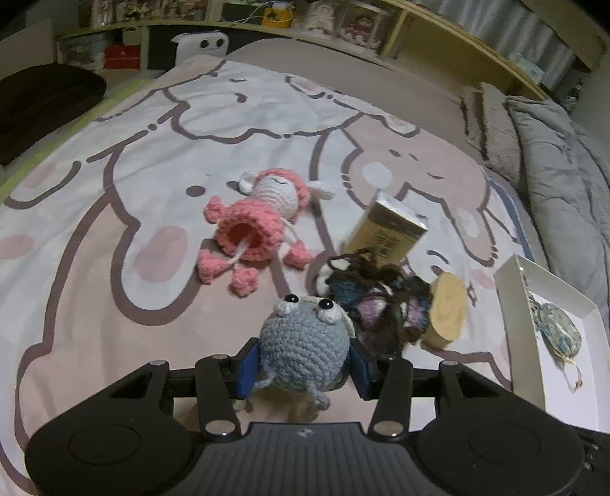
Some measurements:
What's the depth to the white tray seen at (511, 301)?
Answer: about 30.2 centimeters
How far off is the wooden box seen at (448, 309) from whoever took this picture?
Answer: about 26.5 centimeters
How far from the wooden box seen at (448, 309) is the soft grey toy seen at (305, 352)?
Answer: about 20.6 centimeters
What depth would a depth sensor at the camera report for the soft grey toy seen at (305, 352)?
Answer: about 12.2 centimeters
